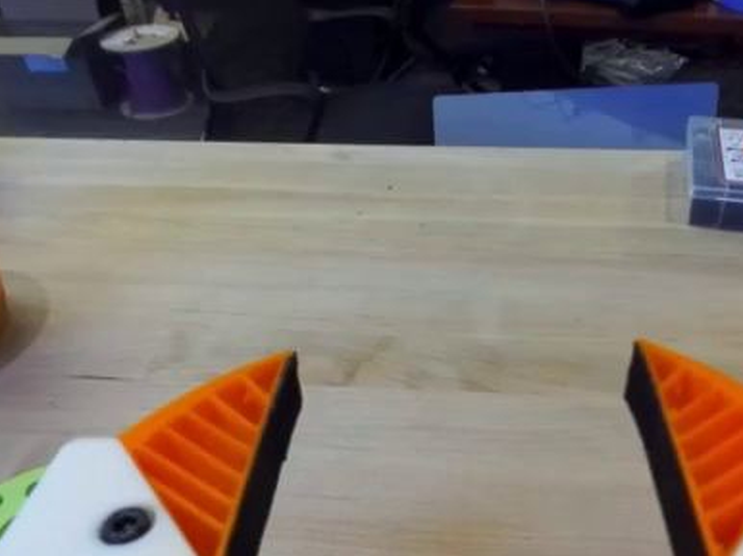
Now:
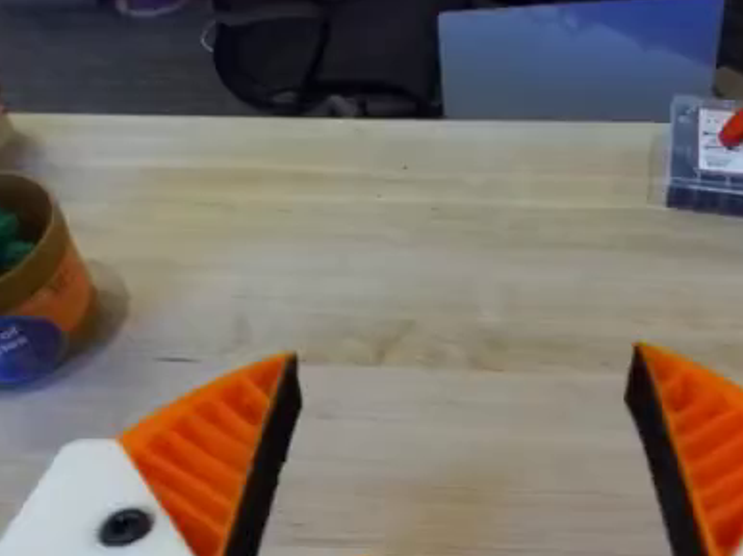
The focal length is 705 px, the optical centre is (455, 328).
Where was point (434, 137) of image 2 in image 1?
[424, 160]
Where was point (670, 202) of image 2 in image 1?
[694, 221]
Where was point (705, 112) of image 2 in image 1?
[726, 131]
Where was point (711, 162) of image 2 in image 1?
[739, 174]
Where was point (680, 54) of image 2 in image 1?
[676, 142]
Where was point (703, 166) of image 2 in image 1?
[730, 177]
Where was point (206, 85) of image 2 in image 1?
hidden
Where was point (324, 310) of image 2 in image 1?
[284, 325]
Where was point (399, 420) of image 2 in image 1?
[368, 448]
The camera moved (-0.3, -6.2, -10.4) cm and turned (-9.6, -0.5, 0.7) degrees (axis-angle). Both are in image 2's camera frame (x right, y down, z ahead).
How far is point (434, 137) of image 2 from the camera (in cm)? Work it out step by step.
Match in image 1: (424, 160)
Lens distortion: small
Corrected for the turn = (424, 160) rotated by (9.6, 0.5, -0.7) degrees = (426, 29)
Shift in y = 29 - 137 = -108 px
Pixels from centre = 29 - 328 = -299 px
Depth = (focal length * move down - pixels from centre * move ahead) / shift = (705 * (-6.2) - (-299) * (-10.4)) / (-108) = (-4371 - 3109.6) / (-108) = -7480.6 / (-108) = 69.3 cm
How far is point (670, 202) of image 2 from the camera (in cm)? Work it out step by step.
Match in image 1: (694, 221)
Lens distortion: small
Corrected for the turn = (694, 221) rotated by (9.6, 0.5, -0.7) degrees = (709, 92)
Shift in y = 92 - 202 = -110 px
Pixels from centre = 92 - 328 = -236 px
Depth = (focal length * move down - pixels from centre * move ahead) / shift = (705 * (-6.2) - (-236) * (-10.4)) / (-110) = (-4371 - 2454.4) / (-110) = -6825.4 / (-110) = 62.0 cm
